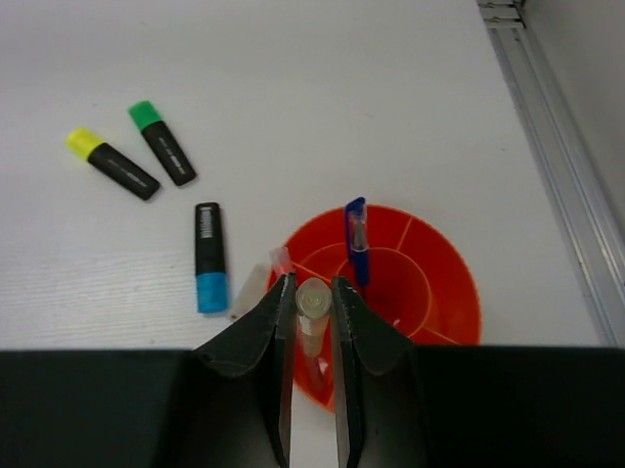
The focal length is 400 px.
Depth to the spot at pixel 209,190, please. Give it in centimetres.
40.1 centimetres

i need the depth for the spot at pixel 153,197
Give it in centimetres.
39.4 centimetres

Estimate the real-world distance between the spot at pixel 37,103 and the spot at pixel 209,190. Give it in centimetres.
21.9 centimetres

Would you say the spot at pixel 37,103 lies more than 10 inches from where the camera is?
yes

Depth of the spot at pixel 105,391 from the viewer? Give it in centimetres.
3.2 centimetres

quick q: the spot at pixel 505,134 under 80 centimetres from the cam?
yes

